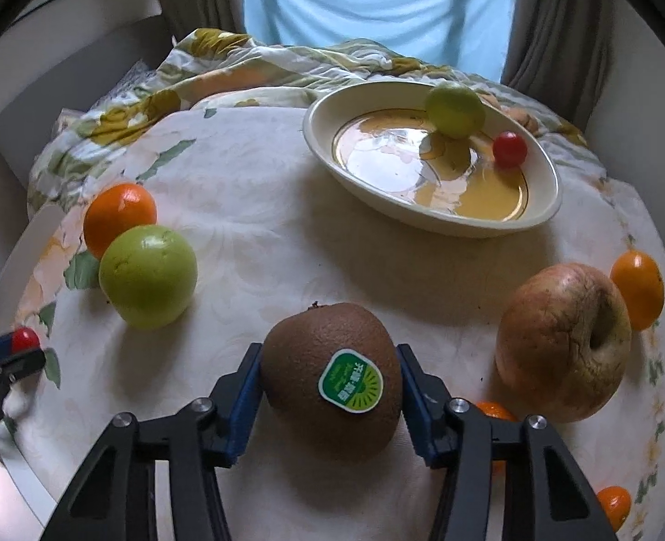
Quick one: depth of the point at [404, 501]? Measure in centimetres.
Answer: Looks like 8.9 centimetres.
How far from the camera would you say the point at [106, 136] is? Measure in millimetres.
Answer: 586 millimetres.
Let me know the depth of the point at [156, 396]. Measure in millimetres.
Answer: Depth: 114 millimetres.
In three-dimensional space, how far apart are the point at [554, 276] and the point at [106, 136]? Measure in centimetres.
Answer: I get 102.2 centimetres.
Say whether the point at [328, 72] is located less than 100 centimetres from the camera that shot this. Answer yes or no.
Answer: yes
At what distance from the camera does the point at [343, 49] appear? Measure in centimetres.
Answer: Estimated at 85.7 centimetres.
